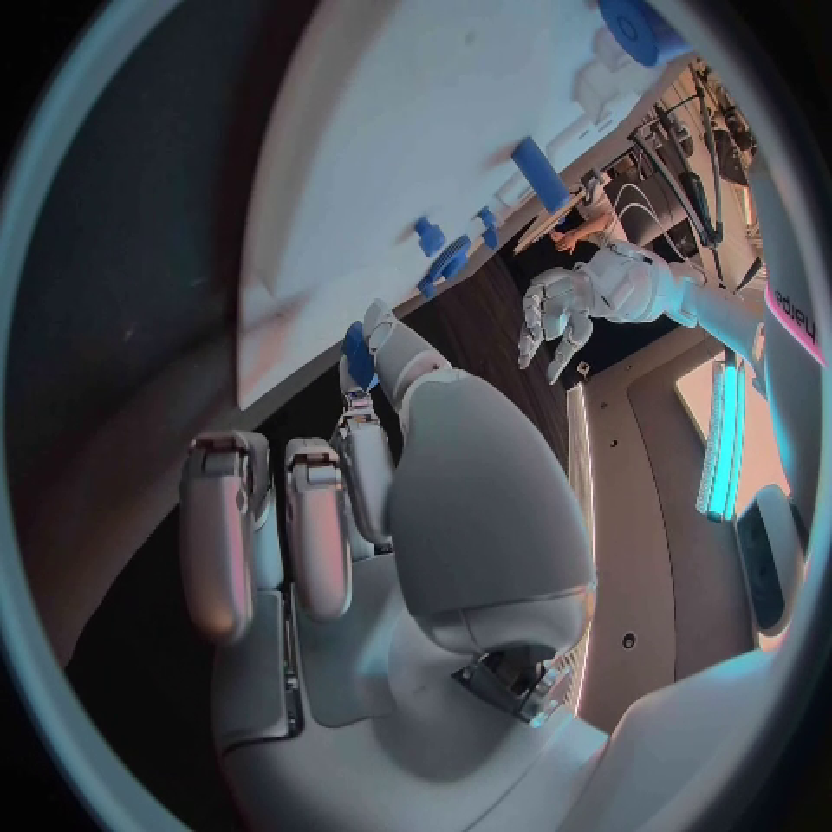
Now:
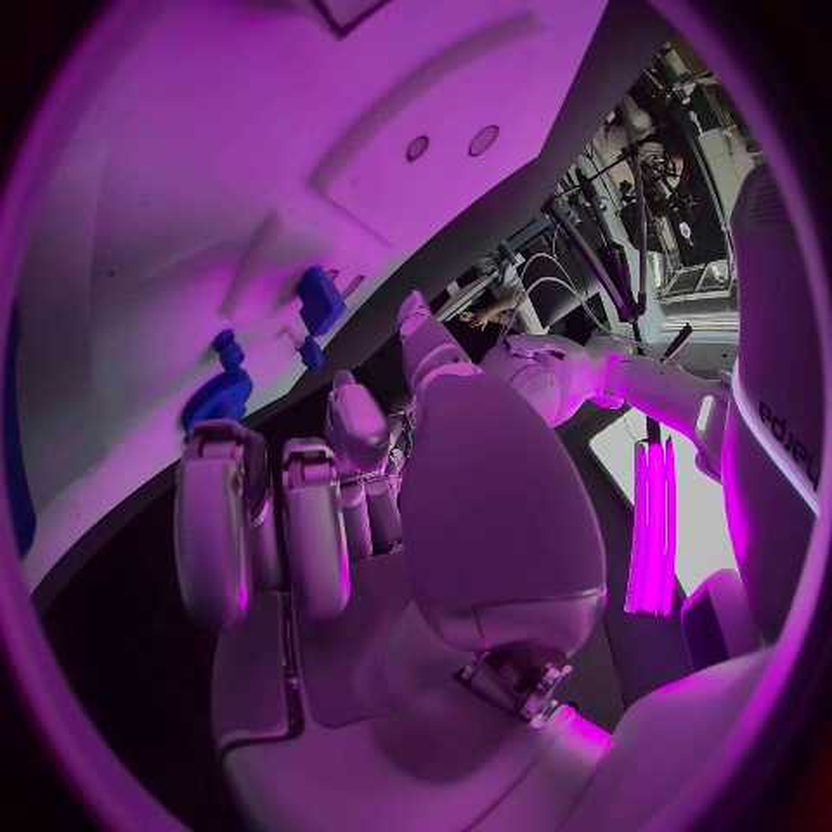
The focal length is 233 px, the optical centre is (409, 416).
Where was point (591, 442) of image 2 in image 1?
[679, 381]
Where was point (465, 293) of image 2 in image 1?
[554, 213]
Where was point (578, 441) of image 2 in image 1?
[663, 377]
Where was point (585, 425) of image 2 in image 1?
[671, 362]
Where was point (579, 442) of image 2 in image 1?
[665, 379]
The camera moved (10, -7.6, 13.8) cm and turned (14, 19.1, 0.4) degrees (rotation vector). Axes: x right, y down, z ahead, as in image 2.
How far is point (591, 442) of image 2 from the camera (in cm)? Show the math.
Match in image 1: (679, 381)
Lens distortion: too large to triangulate
Estimated depth ≈ 195.9 cm
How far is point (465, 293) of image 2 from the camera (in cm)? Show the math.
Match in image 1: (554, 213)
Lens distortion: too large to triangulate
Estimated depth ≈ 139.9 cm
